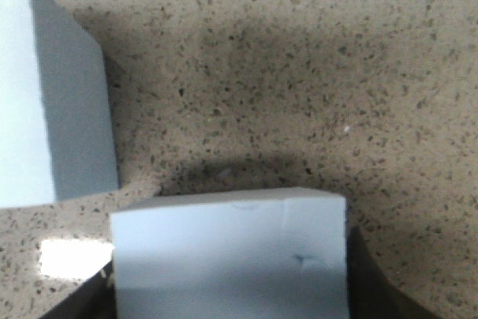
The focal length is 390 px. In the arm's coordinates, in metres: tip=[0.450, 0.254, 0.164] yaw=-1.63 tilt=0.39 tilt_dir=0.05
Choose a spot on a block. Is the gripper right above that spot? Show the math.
Block: at (231, 278)
Where the gripper would land: (232, 287)
Gap right in the image ≈ 0.000 m
Gap up in the image ≈ 0.006 m
Image right, in the arm's axes = (cos(yaw), sin(yaw)) = (cos(-1.63), sin(-1.63)) = (-0.059, -0.998)
Image up, in the arm's axes = (-sin(yaw), cos(yaw)) = (0.998, -0.059)
Move = gap right × image right + gap up × image up = 0.000 × (-0.059, -0.998) + 0.006 × (0.998, -0.059) = (0.006, 0.000) m
New position = tip + move = (0.450, 0.254) + (0.006, 0.000) = (0.456, 0.254) m
Length of the move = √(0.006² + 0.000²) = 0.006 m
Lined up (within 0.02 m)? 0.006 < 0.02, so yes
